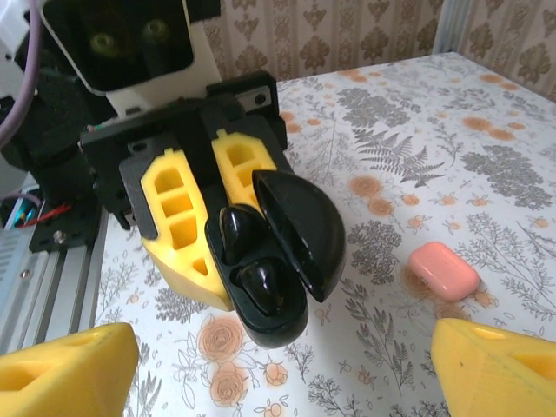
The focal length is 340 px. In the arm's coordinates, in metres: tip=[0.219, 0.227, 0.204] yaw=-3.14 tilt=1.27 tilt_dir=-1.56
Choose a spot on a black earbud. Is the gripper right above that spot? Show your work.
Black earbud: pixel (244, 228)
Going straight down, the gripper lands at: (284, 337)
Gap right in the picture ≈ -0.011 m
Gap up in the picture ≈ 0.027 m
Picture right, in the arm's axes = (cos(yaw), sin(yaw)) = (cos(-3.14), sin(-3.14)) = (-1.000, -0.002)
Picture up, in the arm's axes = (-sin(yaw), cos(yaw)) = (0.002, -1.000)
Move = gap right × picture right + gap up × picture up = -0.011 × (-1.000, -0.002) + 0.027 × (0.002, -1.000) = (0.011, -0.027) m
New position = tip + move = (0.219, 0.227) + (0.011, -0.027) = (0.230, 0.200) m
Distance to move = √(0.011² + (-0.027)²) = 0.029 m
Lined up (within 0.02 m)? 0.029 ≥ 0.02, so no
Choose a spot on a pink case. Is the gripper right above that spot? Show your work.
Pink case: pixel (448, 275)
Going straight down, the gripper lands at: (284, 337)
Gap right in the picture ≈ 0.144 m
Gap up in the picture ≈ 0.138 m
Picture right, in the arm's axes = (cos(yaw), sin(yaw)) = (cos(-3.14), sin(-3.14)) = (-1.000, -0.002)
Picture up, in the arm's axes = (-sin(yaw), cos(yaw)) = (0.002, -1.000)
Move = gap right × picture right + gap up × picture up = 0.144 × (-1.000, -0.002) + 0.138 × (0.002, -1.000) = (-0.144, -0.138) m
New position = tip + move = (0.219, 0.227) + (-0.144, -0.138) = (0.075, 0.089) m
Distance to move = √((-0.144)² + (-0.138)²) = 0.199 m
Lined up (within 0.02 m)? 0.199 ≥ 0.02, so no
